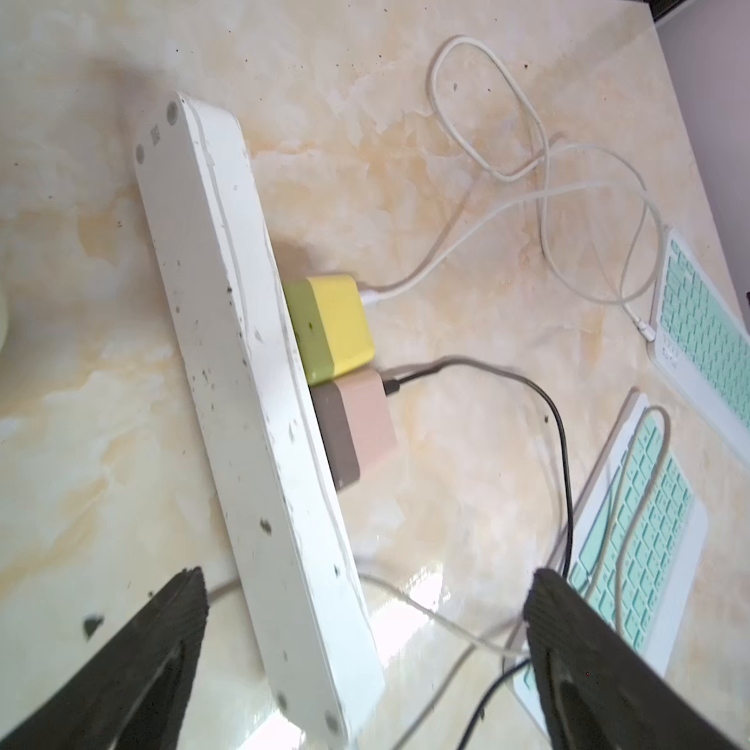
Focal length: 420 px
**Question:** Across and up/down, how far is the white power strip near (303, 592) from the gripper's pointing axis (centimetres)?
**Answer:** Left: 2.0cm, down: 4.5cm.

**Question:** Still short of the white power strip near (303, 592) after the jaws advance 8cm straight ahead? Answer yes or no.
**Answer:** No.

